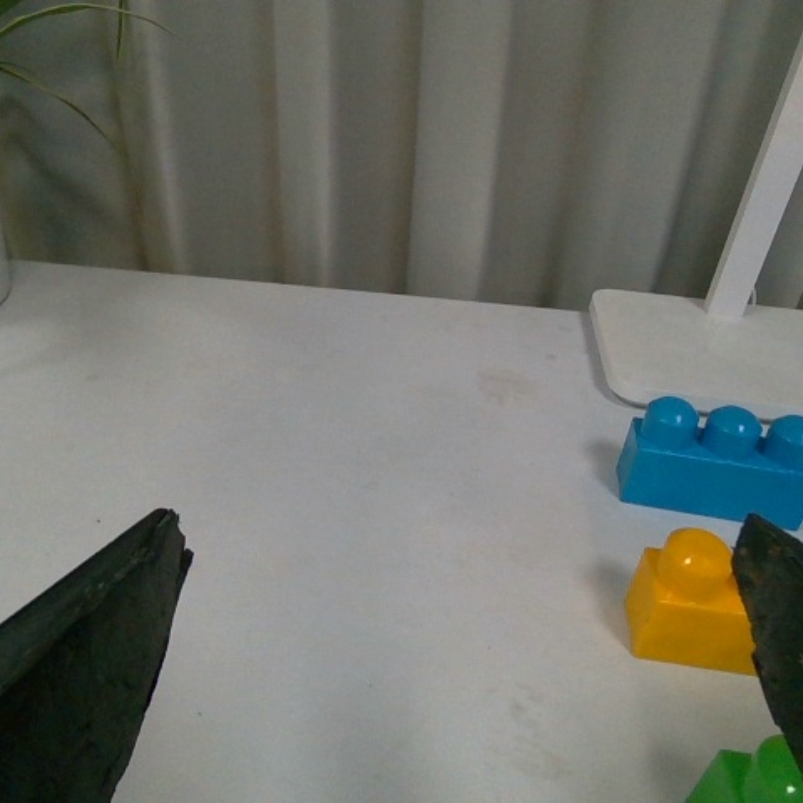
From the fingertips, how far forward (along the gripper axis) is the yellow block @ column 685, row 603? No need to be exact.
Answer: 0.12 meters
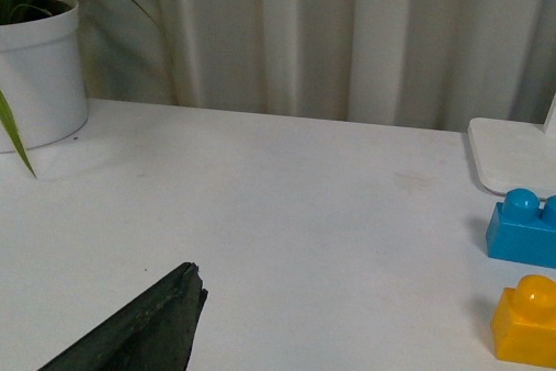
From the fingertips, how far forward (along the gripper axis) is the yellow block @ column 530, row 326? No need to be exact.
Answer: 0.11 meters
